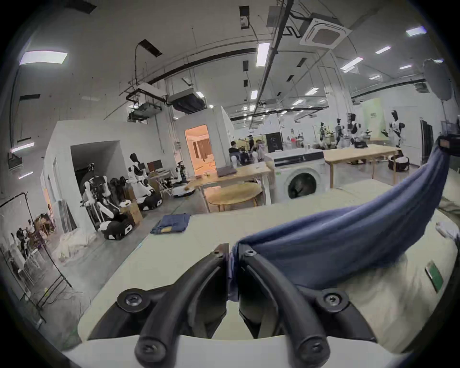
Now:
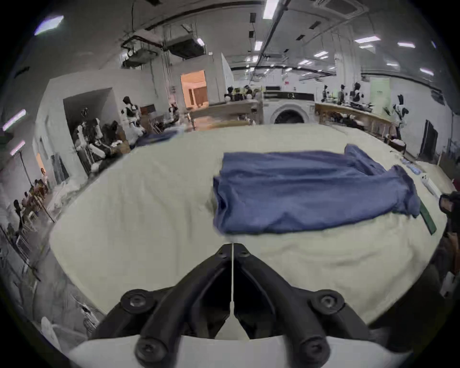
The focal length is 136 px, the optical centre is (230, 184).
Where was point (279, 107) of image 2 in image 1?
[292, 172]
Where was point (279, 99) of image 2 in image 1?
[291, 164]
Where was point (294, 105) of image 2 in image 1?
[306, 168]
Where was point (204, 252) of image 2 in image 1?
out of view
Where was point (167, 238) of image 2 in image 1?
out of view
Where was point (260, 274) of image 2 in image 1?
on the gripper
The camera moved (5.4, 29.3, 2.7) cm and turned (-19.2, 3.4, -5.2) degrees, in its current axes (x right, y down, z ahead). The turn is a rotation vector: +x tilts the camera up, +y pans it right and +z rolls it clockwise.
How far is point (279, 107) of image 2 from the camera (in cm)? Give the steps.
Same point in image 1: (292, 172)
Lens distortion: too large to triangulate
Depth ≈ 119.6 cm
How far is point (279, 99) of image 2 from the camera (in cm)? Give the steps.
Same point in image 1: (291, 164)
Lens distortion: too large to triangulate
Depth ≈ 114.6 cm
